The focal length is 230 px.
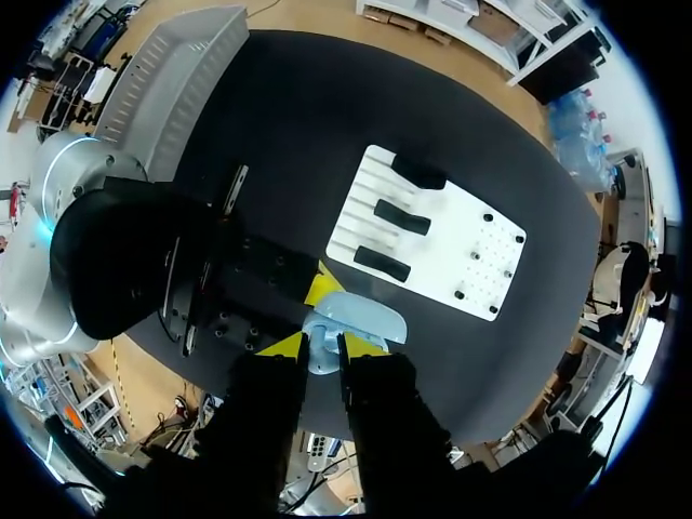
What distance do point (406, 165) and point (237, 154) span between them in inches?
8.84

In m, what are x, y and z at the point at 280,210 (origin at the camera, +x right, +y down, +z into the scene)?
(-0.067, -0.054, 0.288)

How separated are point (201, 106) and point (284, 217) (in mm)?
239

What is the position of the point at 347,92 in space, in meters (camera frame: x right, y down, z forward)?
(0.022, -0.227, 0.267)

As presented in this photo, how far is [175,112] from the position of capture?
214 millimetres

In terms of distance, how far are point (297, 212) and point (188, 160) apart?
0.197 meters

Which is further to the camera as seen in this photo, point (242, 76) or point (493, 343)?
point (493, 343)

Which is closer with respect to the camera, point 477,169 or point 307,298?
point 307,298

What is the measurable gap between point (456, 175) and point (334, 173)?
17.4 cm

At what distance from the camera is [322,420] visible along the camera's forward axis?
1.080ft

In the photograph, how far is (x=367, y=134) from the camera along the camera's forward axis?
0.275 m

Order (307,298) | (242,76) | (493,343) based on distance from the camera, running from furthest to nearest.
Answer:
(493,343) > (242,76) > (307,298)

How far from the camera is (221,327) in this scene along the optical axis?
0.126 m

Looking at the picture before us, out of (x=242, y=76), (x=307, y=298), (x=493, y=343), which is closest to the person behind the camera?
(x=307, y=298)

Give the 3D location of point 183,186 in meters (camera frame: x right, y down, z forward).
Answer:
(-0.226, -0.100, 0.284)

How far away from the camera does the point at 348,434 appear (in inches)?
13.13

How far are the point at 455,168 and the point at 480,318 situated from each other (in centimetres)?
23.8

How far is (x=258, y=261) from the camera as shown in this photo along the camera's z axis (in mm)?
120

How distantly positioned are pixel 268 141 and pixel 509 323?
1.614 feet

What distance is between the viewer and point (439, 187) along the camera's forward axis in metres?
0.240

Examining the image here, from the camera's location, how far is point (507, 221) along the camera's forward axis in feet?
0.905

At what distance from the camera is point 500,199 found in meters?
0.280

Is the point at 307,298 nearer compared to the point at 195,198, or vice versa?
the point at 307,298
